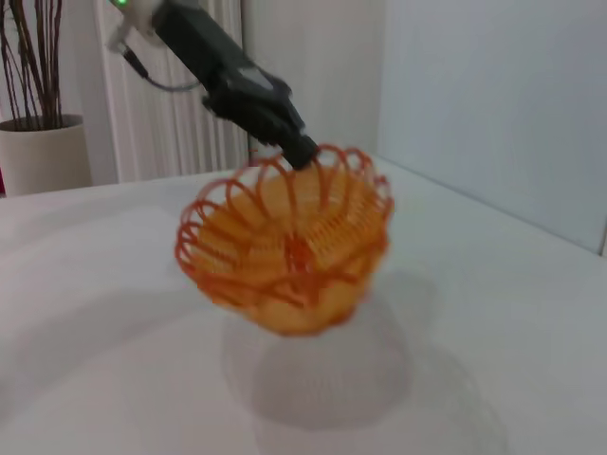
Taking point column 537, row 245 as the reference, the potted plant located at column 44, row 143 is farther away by 1.32 meters.
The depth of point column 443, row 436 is 0.33 meters.
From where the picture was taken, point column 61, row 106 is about 2.13 meters away.
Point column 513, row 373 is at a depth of 0.38 meters.
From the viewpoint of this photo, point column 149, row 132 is 1.74 meters away.
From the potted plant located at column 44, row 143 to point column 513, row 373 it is 1.86 meters.
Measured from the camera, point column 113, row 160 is 1.76 meters away.
